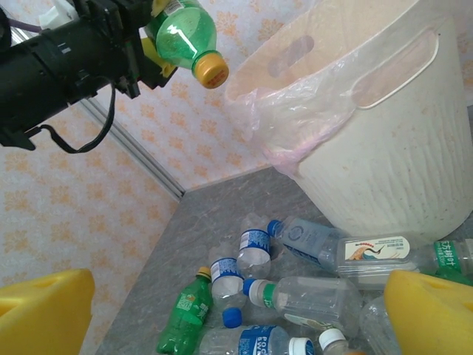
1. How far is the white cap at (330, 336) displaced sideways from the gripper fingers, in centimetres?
10.8 to the right
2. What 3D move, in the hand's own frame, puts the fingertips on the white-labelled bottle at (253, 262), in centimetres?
2.4 to the right, then 28.2 down, then 31.5 forward
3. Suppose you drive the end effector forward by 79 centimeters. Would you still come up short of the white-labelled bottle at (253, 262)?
No
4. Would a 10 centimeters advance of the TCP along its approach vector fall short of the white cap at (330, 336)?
Yes
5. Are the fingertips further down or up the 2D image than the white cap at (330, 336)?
Up
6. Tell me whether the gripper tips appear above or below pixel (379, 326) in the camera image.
Above
